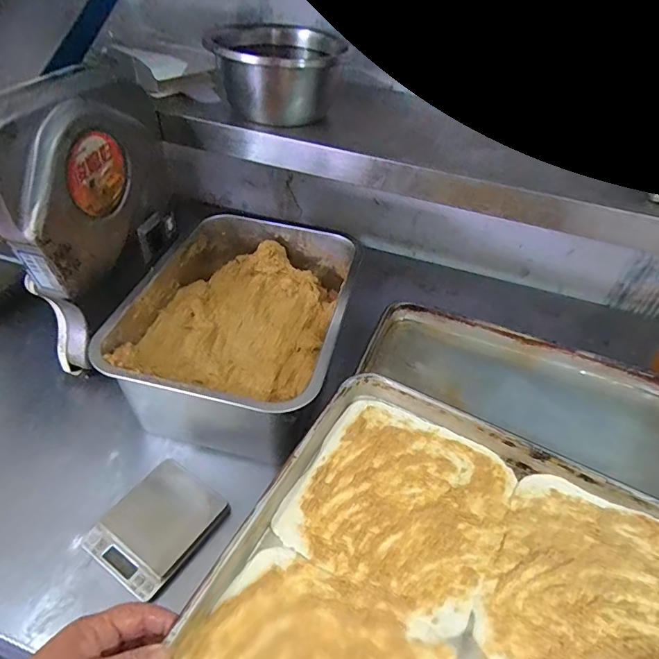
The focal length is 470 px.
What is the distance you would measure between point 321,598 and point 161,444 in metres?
0.320

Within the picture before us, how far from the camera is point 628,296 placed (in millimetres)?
893

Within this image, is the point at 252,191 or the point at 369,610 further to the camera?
the point at 252,191

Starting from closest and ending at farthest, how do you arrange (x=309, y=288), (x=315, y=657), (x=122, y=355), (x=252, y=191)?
(x=315, y=657) < (x=122, y=355) < (x=309, y=288) < (x=252, y=191)

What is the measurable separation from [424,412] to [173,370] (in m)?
0.326

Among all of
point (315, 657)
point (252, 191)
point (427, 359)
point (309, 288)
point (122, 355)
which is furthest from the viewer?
point (252, 191)

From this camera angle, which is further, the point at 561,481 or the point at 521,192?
the point at 521,192

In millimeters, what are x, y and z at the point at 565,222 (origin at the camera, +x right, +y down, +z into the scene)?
(281, -128, 557)

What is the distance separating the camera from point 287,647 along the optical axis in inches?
14.11

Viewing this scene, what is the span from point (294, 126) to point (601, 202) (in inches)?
15.91

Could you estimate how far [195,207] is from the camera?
1.087 metres

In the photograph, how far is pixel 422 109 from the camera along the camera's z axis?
717mm

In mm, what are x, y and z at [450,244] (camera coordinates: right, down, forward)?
(245, -172, 948)

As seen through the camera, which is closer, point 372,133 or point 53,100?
point 53,100

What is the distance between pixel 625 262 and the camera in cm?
85.1

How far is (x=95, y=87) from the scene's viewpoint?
522 millimetres

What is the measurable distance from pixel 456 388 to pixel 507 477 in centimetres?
14.1

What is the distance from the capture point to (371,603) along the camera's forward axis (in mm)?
384

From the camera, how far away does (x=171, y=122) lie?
2.250ft

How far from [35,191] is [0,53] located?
0.327 metres

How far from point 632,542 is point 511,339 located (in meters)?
0.282

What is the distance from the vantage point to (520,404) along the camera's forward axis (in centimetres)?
58.0

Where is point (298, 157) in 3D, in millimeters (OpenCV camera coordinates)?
(-41, -231, 629)
